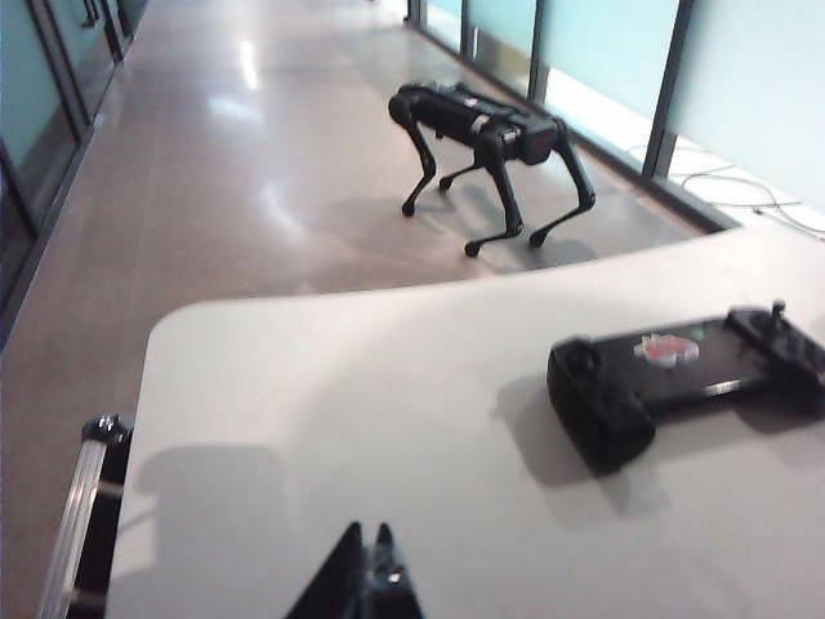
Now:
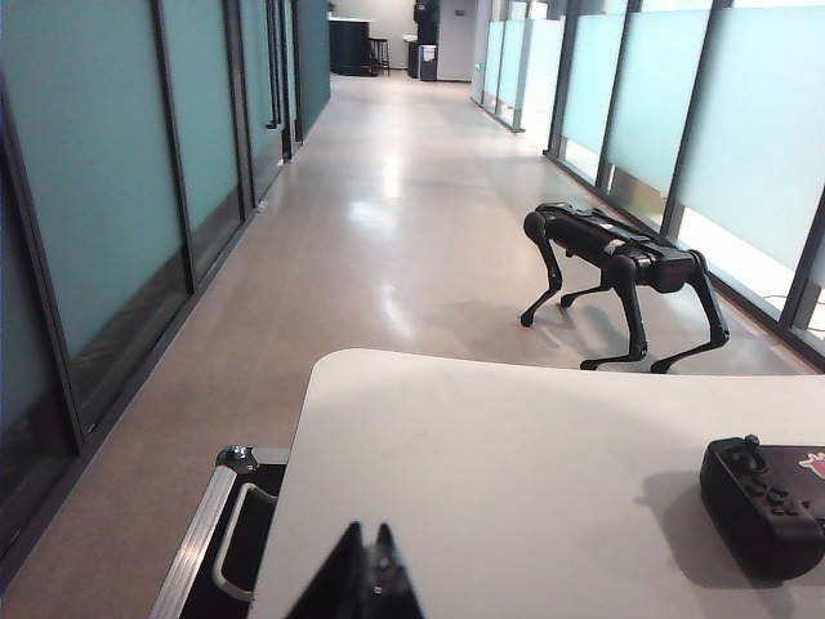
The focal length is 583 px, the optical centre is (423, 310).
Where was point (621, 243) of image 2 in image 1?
[487, 118]
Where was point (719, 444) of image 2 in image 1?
[560, 349]
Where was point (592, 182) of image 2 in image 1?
[457, 49]
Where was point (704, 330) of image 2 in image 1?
[575, 195]
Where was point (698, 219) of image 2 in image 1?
[562, 78]
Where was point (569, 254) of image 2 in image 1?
[439, 136]
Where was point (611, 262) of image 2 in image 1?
[479, 140]
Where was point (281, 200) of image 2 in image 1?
[120, 111]
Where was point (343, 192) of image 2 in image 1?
[191, 92]
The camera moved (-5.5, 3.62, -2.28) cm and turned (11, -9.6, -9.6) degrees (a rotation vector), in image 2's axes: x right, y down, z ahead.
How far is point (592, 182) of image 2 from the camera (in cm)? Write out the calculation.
Match in image 1: (457, 49)
Lens distortion: small
Corrected for the turn = (457, 49) rotated by (-11, 9.6, 9.6) degrees = (584, 185)
Disparity in x = 584 − 592 = -8 px, too small to triangulate
Depth by eye ≈ 427.9 cm
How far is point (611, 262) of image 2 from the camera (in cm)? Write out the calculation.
Match in image 1: (479, 140)
Lens distortion: small
Corrected for the turn = (479, 140) rotated by (-11, 9.6, 9.6) degrees = (595, 272)
Disparity in x = 595 − 611 = -16 px
Pixels from centre = 595 − 423 = 172 px
Depth = (focal length × move right − pixels from centre × move ahead) / disparity = (583 × (-5.5) − 172 × (-2.28)) / (-16) = (-3206.5 − (-392.16)) / (-16) = -2814.34 / (-16) = 175.9 cm
